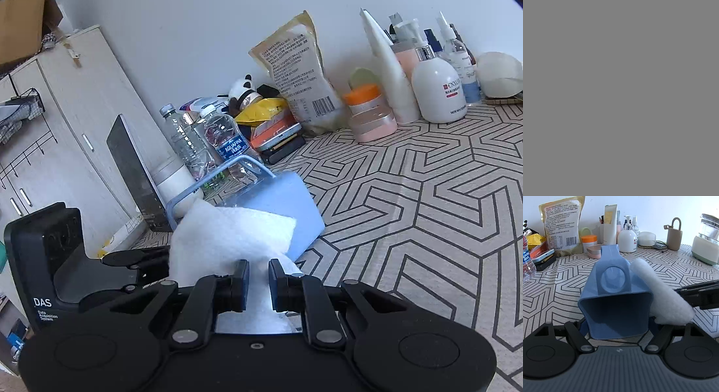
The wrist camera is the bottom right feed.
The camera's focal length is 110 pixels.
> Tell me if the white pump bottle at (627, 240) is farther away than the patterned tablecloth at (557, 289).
Yep
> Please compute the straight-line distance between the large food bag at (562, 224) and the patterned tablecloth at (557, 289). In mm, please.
Approx. 251 mm
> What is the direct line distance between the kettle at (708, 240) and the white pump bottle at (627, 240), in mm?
Approx. 351 mm
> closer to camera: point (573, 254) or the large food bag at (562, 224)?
The large food bag at (562, 224)
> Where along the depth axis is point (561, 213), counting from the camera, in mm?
Approx. 273 mm
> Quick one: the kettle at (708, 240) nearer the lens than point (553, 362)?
Nope
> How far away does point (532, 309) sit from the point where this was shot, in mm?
Approx. 163 mm
